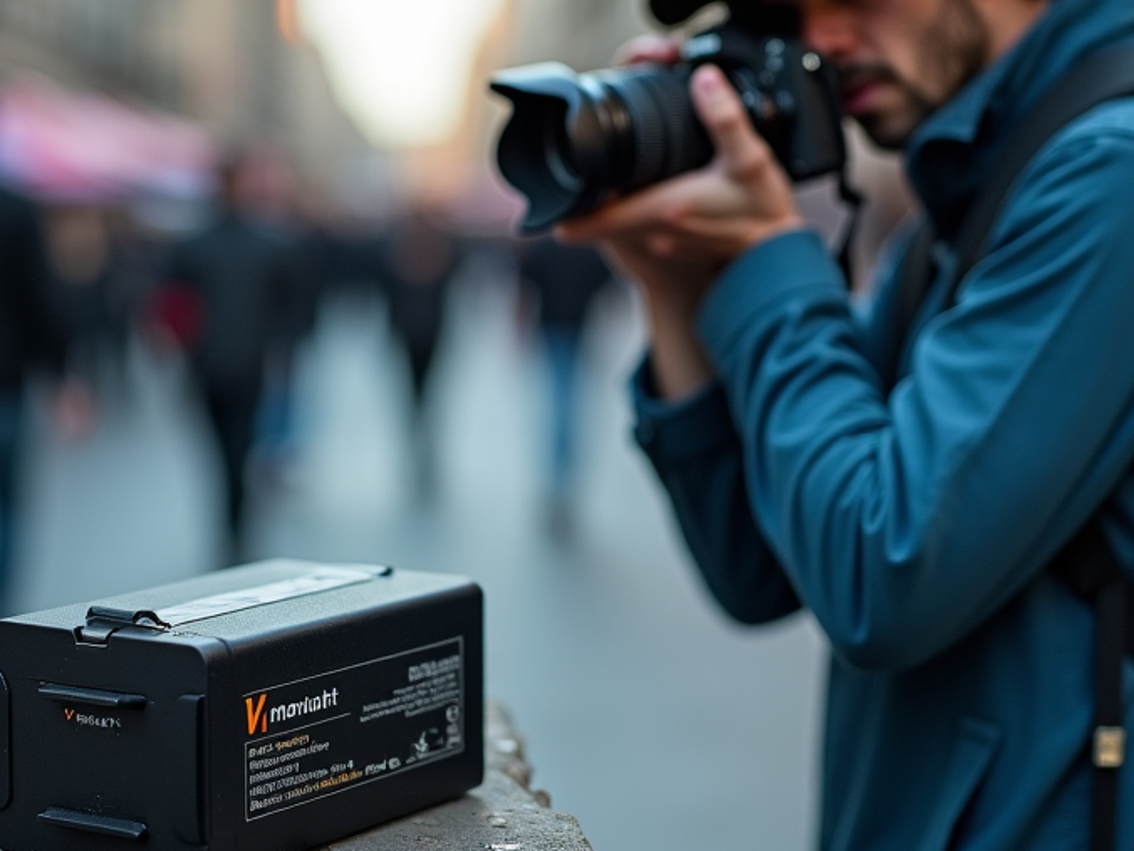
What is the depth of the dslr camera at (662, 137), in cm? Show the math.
Opposite edges: (495, 157), (838, 88)
True size ≈ 37.9 cm
Apparent size = √((838 - 495)² + (157 - 88)²) = 350 px
Focal length ≈ 1750 px
Distance = focal length × true size / apparent size = 1750 × 37.9 / 350 = 189.5 cm
